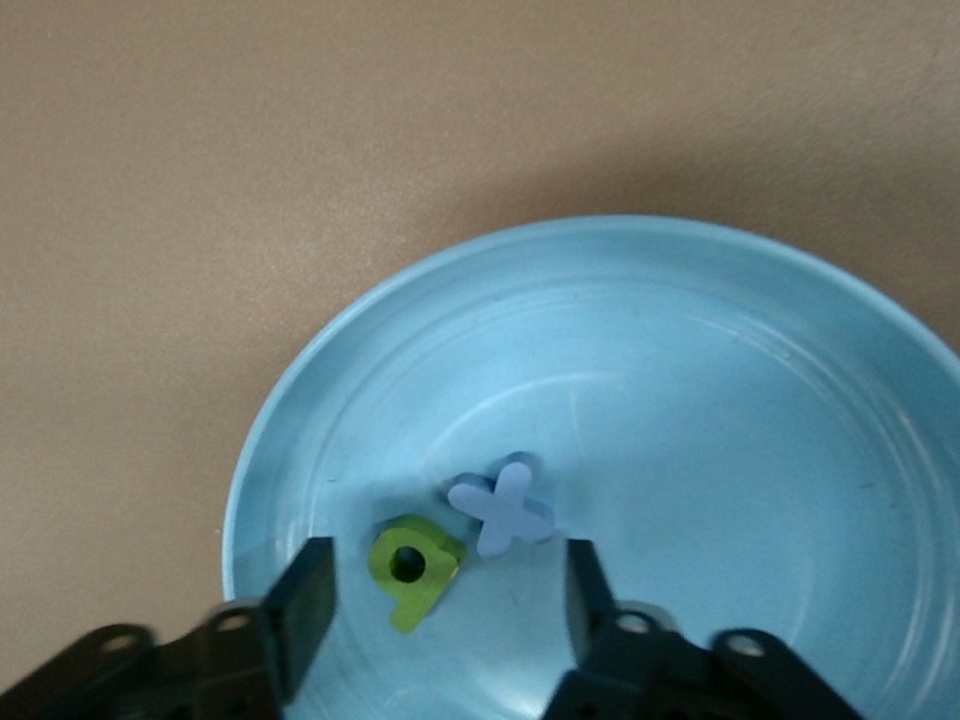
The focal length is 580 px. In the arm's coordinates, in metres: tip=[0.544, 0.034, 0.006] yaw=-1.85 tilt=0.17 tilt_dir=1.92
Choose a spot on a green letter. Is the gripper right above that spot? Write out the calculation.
Green letter: pixel (413, 566)
Going straight down, the gripper lands at: (448, 586)
Offset right in the picture ~ -0.011 m
Offset up in the picture ~ 0.002 m
Picture right, in the arm's axes = (cos(yaw), sin(yaw)) = (cos(-1.85), sin(-1.85)) = (-0.276, -0.961)
Picture up, in the arm's axes = (-sin(yaw), cos(yaw)) = (0.961, -0.276)
Move = offset right * picture right + offset up * picture up = -0.011 * (-0.276, -0.961) + 0.002 * (0.961, -0.276) = (0.005, 0.010) m
Target = tip + move = (0.544, 0.034) + (0.005, 0.010) = (0.549, 0.044) m
Length of the move = sqrt(0.005**2 + 0.010**2) = 0.011 m
Lined up (within 0.02 m)? 0.011 < 0.02, so yes
